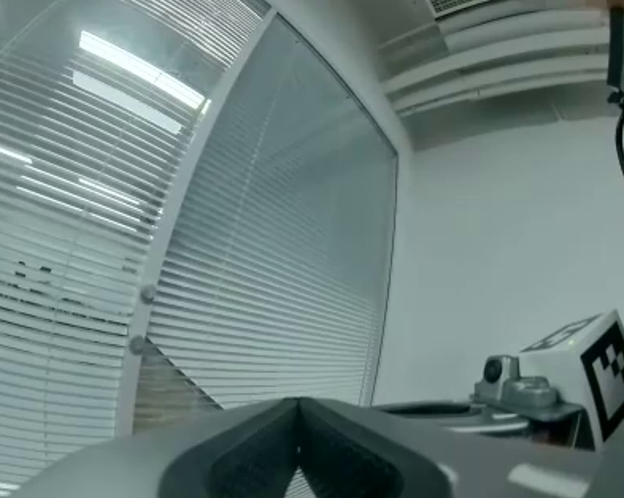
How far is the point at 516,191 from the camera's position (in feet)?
3.71

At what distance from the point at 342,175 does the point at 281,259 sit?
1.524 feet

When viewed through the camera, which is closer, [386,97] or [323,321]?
[323,321]

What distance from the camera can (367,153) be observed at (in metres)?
1.12

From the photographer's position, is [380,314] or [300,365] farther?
[380,314]

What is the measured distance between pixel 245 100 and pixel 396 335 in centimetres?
112.4

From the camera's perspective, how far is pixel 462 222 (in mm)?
1224

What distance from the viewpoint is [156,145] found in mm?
420

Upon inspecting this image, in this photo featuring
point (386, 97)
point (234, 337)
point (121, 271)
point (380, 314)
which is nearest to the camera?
point (121, 271)

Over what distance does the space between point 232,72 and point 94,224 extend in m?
0.54

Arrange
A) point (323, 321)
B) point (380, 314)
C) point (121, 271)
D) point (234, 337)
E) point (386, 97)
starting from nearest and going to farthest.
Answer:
point (121, 271) < point (234, 337) < point (323, 321) < point (380, 314) < point (386, 97)

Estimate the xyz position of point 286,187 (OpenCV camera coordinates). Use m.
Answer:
(-0.074, -0.182, 0.705)

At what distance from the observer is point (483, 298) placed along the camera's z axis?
3.254ft

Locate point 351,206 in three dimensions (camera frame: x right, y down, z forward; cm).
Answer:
(15.7, -16.8, 95.1)

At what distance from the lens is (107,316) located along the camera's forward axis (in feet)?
1.03

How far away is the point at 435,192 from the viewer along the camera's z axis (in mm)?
1401

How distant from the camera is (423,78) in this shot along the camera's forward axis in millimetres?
1283

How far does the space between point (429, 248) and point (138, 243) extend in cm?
130.1

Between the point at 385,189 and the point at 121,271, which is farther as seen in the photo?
the point at 385,189

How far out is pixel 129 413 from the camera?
11.75 inches

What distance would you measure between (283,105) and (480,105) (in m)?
1.73

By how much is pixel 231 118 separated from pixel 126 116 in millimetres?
270

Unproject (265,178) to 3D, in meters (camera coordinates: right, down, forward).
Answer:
(-0.126, -0.198, 0.653)
